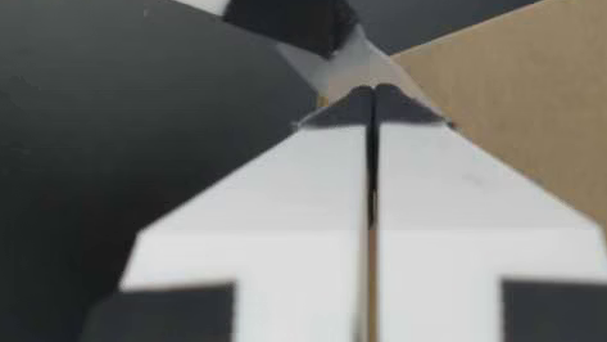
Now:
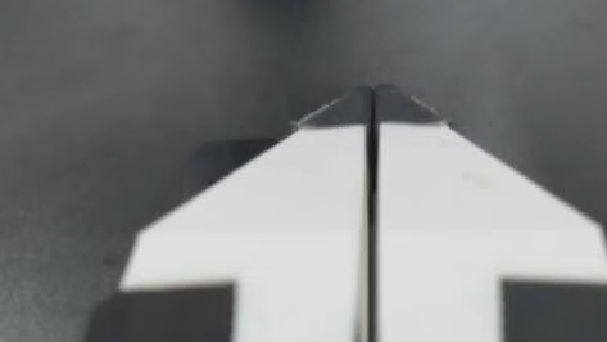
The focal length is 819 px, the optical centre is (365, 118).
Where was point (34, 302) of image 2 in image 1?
out of view
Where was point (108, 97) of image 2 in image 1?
out of view
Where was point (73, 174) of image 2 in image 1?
out of view
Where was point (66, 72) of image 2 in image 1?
out of view
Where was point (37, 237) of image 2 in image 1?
out of view
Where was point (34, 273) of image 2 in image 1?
out of view
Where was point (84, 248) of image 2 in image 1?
out of view
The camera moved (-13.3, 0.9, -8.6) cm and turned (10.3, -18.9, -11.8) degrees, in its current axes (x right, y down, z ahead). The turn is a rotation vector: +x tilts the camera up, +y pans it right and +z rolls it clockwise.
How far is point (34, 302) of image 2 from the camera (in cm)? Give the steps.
In image 1: out of view, so can't triangulate
Estimated depth ≈ 39.5 cm
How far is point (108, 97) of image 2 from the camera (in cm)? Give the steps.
In image 1: out of view, so can't triangulate
Estimated depth ≈ 48.1 cm
